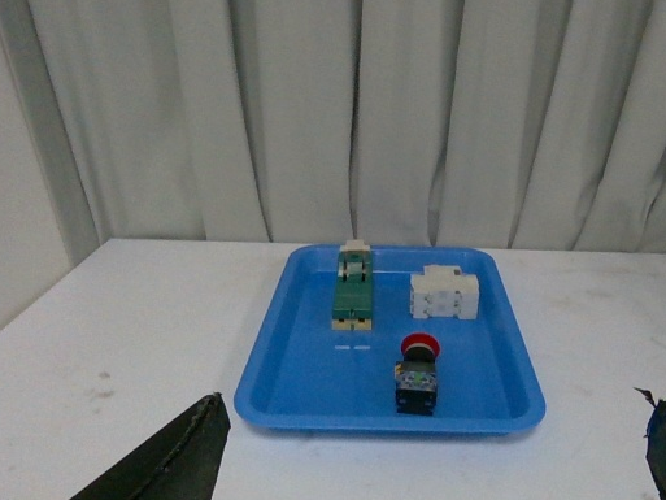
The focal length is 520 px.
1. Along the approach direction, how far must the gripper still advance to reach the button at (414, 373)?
28.4 cm
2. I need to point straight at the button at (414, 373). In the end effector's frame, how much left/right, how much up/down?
2.0 cm to the right / 22.4 cm down
